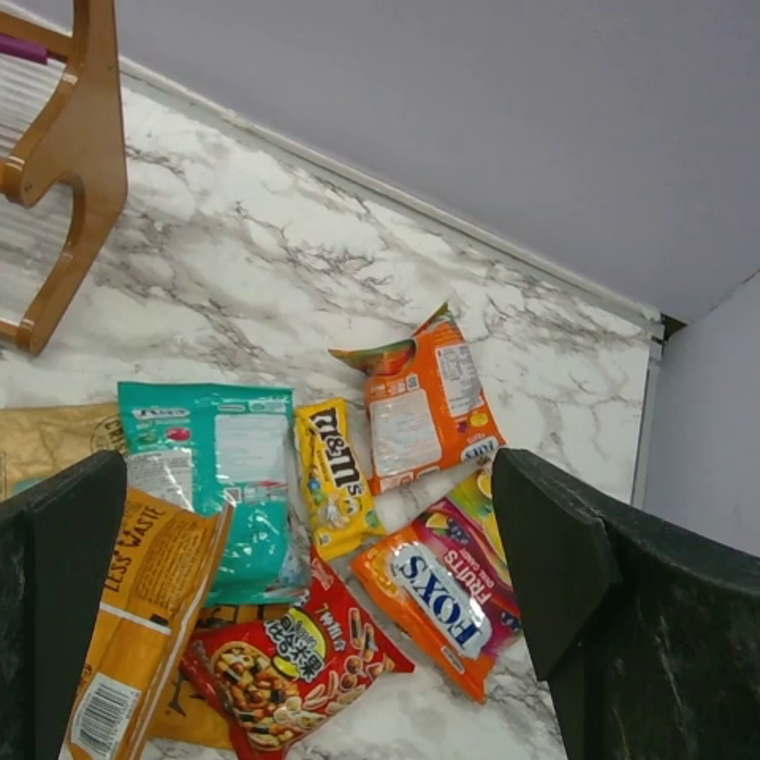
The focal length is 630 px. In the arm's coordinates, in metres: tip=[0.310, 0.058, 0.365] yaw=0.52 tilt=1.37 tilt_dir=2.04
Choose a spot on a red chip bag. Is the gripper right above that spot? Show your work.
Red chip bag: at (282, 673)
Where the gripper would land: (218, 624)
Gap right in the picture ≈ 0.042 m
Gap up in the picture ≈ -0.032 m
Picture right, in the arm's axes = (cos(yaw), sin(yaw)) = (cos(0.52), sin(0.52)) = (0.868, 0.497)
Picture up, in the arm's axes = (-sin(yaw), cos(yaw)) = (-0.497, 0.868)
Move = gap right * picture right + gap up * picture up = 0.042 * (0.868, 0.497) + (-0.032) * (-0.497, 0.868) = (0.052, -0.007) m
Goal = tip + move = (0.310, 0.058) + (0.052, -0.007) = (0.362, 0.051) m
Length of the move = sqrt(0.052^2 + (-0.007)^2) = 0.052 m
Lined up (within 0.02 m)? 0.052 >= 0.02, so no
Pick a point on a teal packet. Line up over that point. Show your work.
Teal packet: at (205, 444)
Where the gripper would land: (218, 624)
Gap right in the picture ≈ -0.019 m
Gap up in the picture ≈ 0.127 m
Picture right, in the arm's axes = (cos(yaw), sin(yaw)) = (cos(0.52), sin(0.52)) = (0.868, 0.497)
Picture up, in the arm's axes = (-sin(yaw), cos(yaw)) = (-0.497, 0.868)
Move = gap right * picture right + gap up * picture up = -0.019 * (0.868, 0.497) + 0.127 * (-0.497, 0.868) = (-0.080, 0.101) m
Goal = tip + move = (0.310, 0.058) + (-0.080, 0.101) = (0.230, 0.159) m
Length of the move = sqrt((-0.080)^2 + 0.101^2) = 0.129 m
Lined up before the move (within 0.02 m)? 0.129 >= 0.02, so no
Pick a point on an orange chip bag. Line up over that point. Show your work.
Orange chip bag: at (426, 407)
Where the gripper would land: (218, 624)
Gap right in the picture ≈ 0.159 m
Gap up in the picture ≈ 0.171 m
Picture right, in the arm's axes = (cos(yaw), sin(yaw)) = (cos(0.52), sin(0.52)) = (0.868, 0.497)
Picture up, in the arm's axes = (-sin(yaw), cos(yaw)) = (-0.497, 0.868)
Move = gap right * picture right + gap up * picture up = 0.159 * (0.868, 0.497) + 0.171 * (-0.497, 0.868) = (0.053, 0.227) m
Goal = tip + move = (0.310, 0.058) + (0.053, 0.227) = (0.363, 0.285) m
Length of the move = sqrt(0.053^2 + 0.227^2) = 0.233 m
Lined up before the move (within 0.02 m)? 0.233 >= 0.02, so no
